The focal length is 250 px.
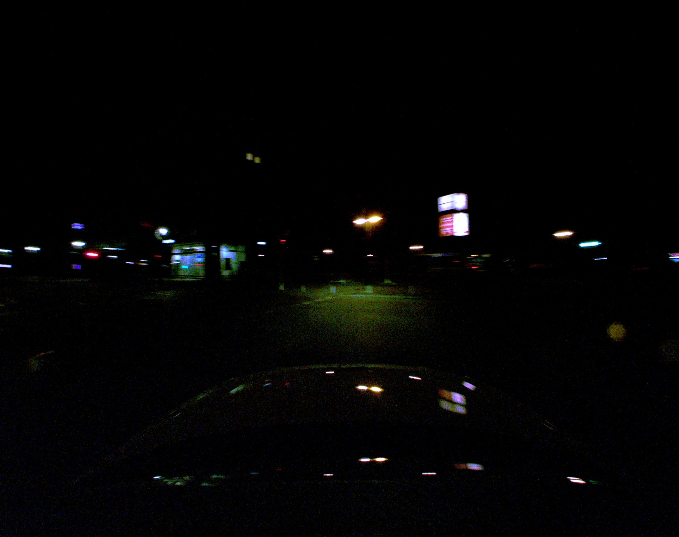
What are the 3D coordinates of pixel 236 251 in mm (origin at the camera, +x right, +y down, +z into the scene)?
(-11144, -1553, 26385)

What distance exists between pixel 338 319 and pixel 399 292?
498cm

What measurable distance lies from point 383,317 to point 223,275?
21914 millimetres

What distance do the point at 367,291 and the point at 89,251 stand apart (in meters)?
47.1

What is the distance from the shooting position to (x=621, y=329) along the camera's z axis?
5.65 metres

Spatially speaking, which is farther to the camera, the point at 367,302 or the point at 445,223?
the point at 445,223

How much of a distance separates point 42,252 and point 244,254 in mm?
62125

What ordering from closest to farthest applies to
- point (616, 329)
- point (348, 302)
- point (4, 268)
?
1. point (616, 329)
2. point (348, 302)
3. point (4, 268)

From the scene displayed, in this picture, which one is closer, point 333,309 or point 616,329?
point 616,329

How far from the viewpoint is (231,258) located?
2601cm

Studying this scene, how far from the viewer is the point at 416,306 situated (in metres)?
8.68

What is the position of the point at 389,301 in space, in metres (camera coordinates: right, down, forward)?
(1.74, 1.32, 9.85)

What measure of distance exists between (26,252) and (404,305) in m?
83.9

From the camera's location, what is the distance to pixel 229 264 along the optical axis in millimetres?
25917

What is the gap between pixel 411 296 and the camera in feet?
34.9

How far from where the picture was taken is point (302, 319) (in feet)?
22.7

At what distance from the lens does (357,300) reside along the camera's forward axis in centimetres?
1014

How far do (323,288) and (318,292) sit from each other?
5.02 ft

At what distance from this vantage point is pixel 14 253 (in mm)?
51573

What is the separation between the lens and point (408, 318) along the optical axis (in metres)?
6.94

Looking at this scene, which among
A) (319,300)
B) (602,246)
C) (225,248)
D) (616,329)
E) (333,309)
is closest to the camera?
(616,329)

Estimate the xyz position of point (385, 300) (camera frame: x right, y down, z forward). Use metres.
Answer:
(1.62, 1.31, 10.02)

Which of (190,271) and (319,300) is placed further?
(190,271)
